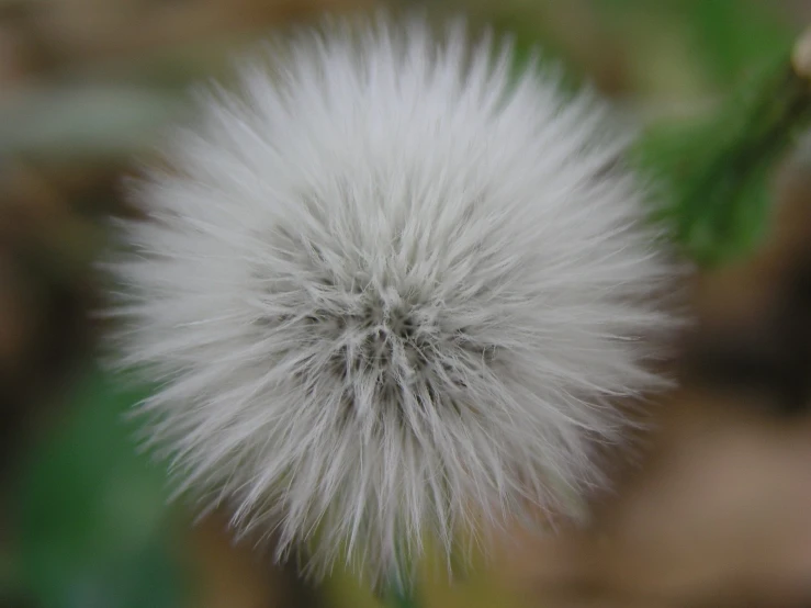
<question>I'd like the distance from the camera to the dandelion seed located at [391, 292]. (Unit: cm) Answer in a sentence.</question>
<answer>Looking through the camera, the dandelion seed located at [391, 292] is about 7.8 centimetres away.</answer>
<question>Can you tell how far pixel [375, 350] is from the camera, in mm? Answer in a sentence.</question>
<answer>The camera is separated from pixel [375, 350] by 79 millimetres.</answer>
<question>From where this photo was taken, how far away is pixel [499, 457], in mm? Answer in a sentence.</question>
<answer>Pixel [499, 457] is at a depth of 79 millimetres.</answer>
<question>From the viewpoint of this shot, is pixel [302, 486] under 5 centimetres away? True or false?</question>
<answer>False</answer>
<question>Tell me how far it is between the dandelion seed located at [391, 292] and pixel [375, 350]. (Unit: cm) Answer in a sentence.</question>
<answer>In the real scene, the dandelion seed located at [391, 292] and pixel [375, 350] are separated by 0.4 centimetres, point to point.</answer>
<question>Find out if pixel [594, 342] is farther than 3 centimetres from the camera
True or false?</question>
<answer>True</answer>
